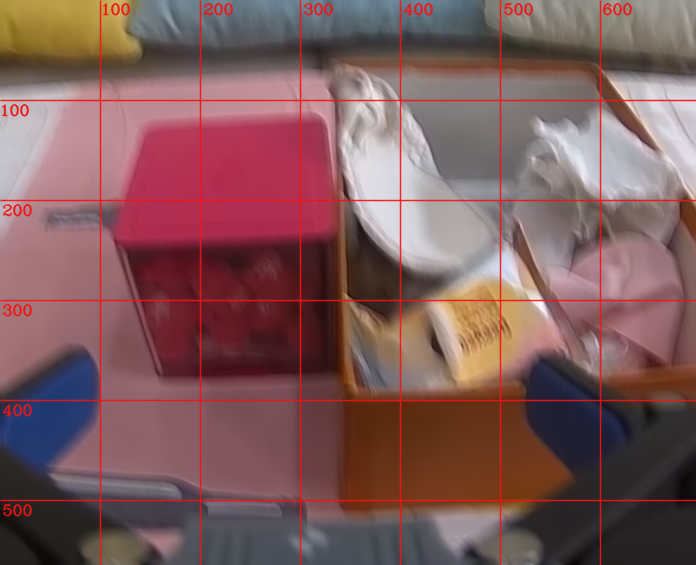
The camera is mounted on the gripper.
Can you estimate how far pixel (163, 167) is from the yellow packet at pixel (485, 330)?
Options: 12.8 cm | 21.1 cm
21.1 cm
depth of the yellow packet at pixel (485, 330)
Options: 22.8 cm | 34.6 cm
34.6 cm
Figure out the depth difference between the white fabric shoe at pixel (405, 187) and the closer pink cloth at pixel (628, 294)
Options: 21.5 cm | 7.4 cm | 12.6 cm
7.4 cm
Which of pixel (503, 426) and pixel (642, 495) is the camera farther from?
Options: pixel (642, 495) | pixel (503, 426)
pixel (503, 426)
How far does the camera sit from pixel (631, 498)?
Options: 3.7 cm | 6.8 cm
6.8 cm
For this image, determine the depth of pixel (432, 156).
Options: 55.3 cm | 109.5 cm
55.3 cm
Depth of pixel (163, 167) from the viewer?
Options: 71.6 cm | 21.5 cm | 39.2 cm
39.2 cm
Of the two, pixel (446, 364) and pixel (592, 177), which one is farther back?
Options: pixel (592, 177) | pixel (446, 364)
pixel (592, 177)
